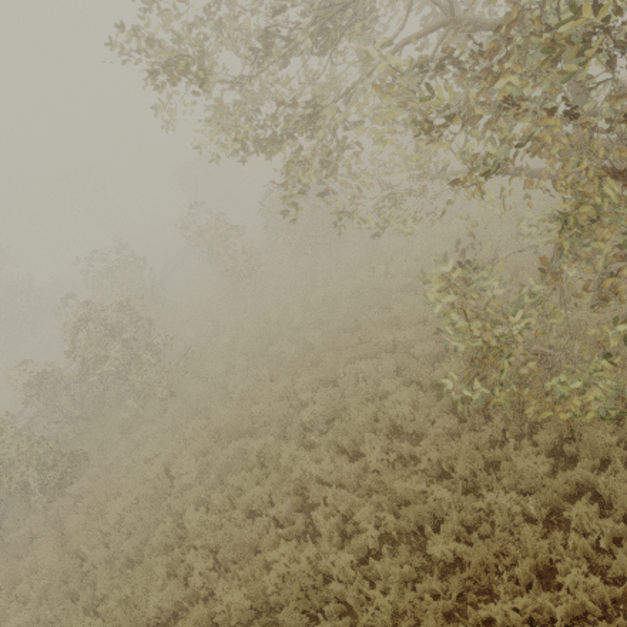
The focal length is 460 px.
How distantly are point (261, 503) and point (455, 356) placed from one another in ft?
16.4

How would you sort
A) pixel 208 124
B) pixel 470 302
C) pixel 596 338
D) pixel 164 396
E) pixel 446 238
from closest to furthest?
pixel 470 302 < pixel 208 124 < pixel 596 338 < pixel 164 396 < pixel 446 238

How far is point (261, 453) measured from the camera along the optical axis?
9.95 m

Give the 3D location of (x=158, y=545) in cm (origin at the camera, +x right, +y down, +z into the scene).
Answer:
(-315, 475, 901)

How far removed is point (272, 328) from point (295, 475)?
7.35m

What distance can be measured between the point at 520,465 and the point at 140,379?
37.7 ft

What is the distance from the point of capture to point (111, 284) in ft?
72.7

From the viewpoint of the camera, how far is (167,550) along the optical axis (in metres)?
9.13

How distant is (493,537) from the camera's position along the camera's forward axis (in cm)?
616

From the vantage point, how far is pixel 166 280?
95.7ft

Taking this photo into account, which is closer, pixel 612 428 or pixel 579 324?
pixel 612 428

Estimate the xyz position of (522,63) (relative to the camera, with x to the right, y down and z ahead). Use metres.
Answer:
(2.25, -2.64, 5.11)

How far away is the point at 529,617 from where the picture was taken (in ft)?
17.0

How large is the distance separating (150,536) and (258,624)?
3286 millimetres

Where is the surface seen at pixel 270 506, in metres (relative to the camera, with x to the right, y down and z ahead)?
(-0.86, 3.85, 8.73)

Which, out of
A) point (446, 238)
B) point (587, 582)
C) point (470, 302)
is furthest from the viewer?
point (446, 238)

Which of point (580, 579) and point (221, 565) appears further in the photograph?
point (221, 565)

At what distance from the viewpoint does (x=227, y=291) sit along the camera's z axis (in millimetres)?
21971

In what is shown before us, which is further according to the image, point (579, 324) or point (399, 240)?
point (399, 240)

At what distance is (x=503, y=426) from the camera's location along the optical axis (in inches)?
298

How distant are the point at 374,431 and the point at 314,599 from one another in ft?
12.7

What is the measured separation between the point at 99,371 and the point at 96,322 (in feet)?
6.59
